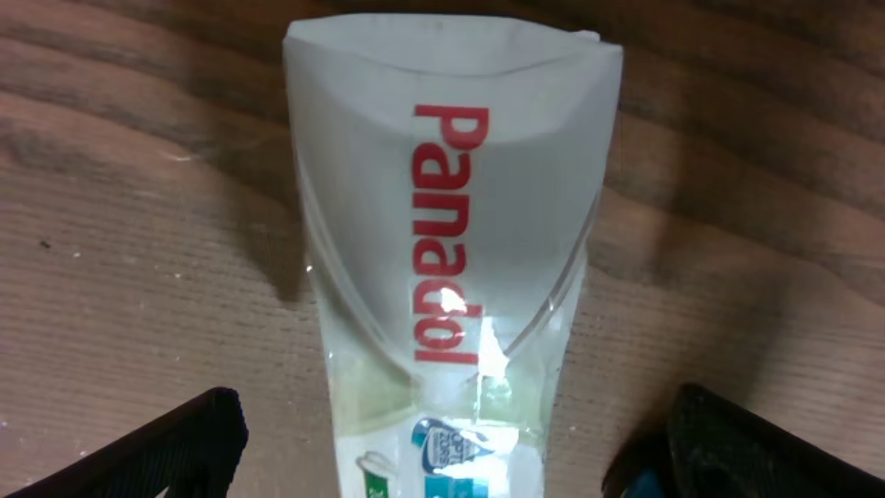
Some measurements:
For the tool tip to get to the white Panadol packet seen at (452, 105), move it two millimetres to the right, sixty-two millimetres up and four millimetres back.
